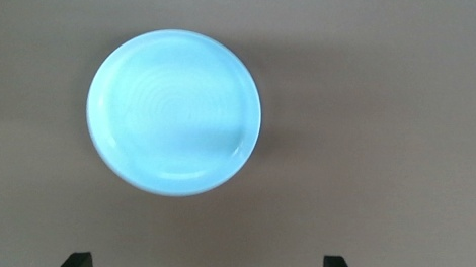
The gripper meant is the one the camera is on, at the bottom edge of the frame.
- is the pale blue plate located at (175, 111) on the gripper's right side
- no
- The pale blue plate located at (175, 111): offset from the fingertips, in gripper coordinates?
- left by 5.5 centimetres, up by 4.0 centimetres and forward by 28.0 centimetres
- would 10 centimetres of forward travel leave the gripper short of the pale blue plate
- yes
